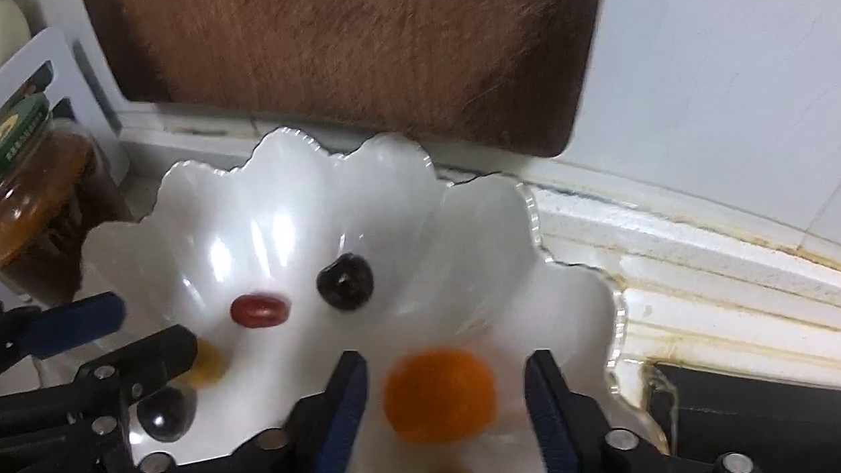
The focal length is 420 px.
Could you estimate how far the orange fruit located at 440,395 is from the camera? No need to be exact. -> 15 cm
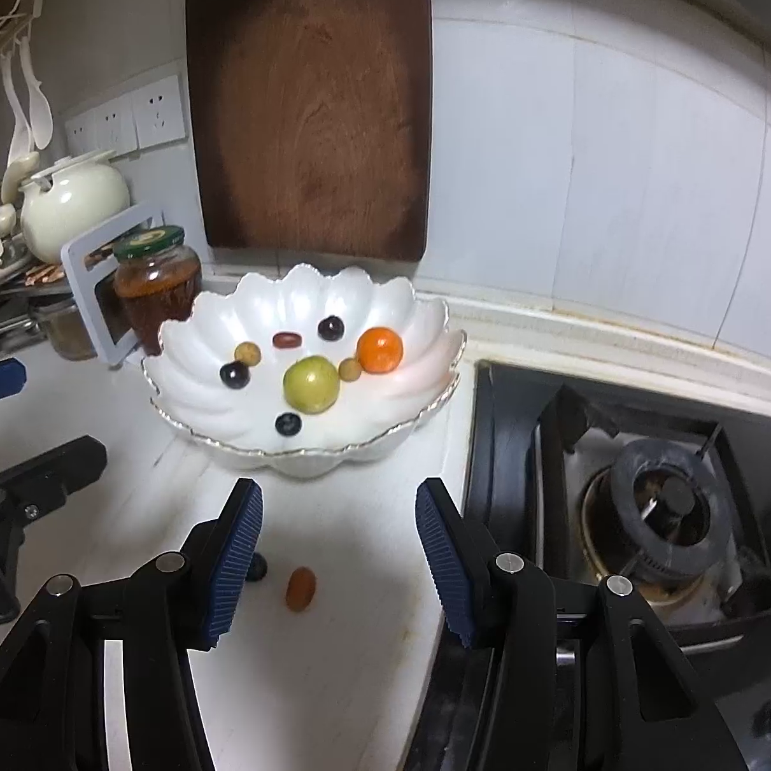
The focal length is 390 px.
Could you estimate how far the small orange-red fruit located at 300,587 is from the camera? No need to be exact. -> 22 cm
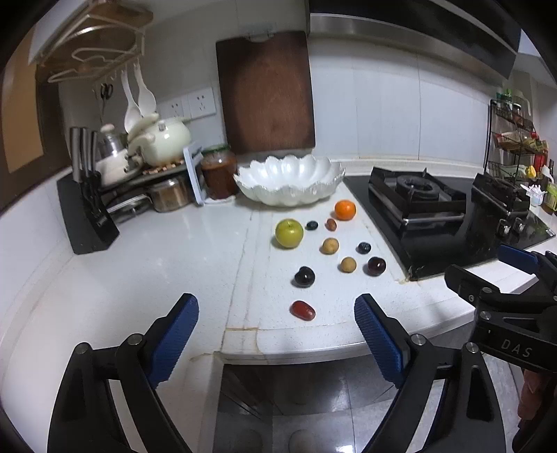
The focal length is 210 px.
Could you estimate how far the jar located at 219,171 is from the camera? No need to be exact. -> 53 cm
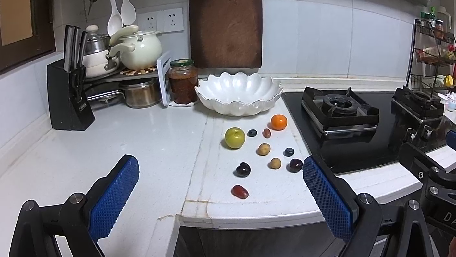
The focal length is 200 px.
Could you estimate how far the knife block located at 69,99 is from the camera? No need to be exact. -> 49 cm
